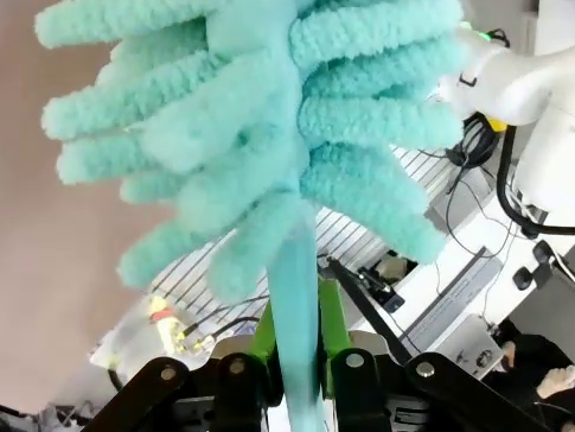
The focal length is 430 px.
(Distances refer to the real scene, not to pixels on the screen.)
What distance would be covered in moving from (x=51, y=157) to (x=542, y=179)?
61.7 cm

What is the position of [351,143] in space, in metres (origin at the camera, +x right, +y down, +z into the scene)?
(0.014, -0.016, 0.092)

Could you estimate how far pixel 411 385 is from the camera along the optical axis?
3.90 inches

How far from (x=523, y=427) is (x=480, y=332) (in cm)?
113.1

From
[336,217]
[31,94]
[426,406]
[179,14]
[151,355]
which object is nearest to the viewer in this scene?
[179,14]

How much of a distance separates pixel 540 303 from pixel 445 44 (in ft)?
9.061

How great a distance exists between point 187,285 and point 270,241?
78.8cm

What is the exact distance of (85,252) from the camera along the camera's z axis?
21.68 inches

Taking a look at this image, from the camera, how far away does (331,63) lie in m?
0.090

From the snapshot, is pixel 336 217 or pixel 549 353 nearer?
pixel 336 217

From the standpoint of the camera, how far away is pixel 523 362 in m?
1.685

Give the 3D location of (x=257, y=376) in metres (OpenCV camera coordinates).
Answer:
(-0.008, 0.040, 0.103)

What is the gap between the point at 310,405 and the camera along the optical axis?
0.121 metres

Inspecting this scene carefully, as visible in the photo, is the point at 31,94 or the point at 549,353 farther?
the point at 549,353

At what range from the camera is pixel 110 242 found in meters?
0.557

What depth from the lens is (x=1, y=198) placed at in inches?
18.04

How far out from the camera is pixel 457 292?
1026 millimetres

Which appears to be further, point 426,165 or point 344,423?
point 426,165

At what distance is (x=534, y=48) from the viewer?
1.647 meters

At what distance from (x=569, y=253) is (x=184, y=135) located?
115.15 inches

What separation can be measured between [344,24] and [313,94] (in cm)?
1.7

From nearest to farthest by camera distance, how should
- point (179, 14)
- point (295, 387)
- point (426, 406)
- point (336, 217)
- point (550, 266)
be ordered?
point (179, 14)
point (426, 406)
point (295, 387)
point (336, 217)
point (550, 266)

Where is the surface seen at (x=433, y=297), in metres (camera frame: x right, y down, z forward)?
(0.355, 0.201, 1.000)
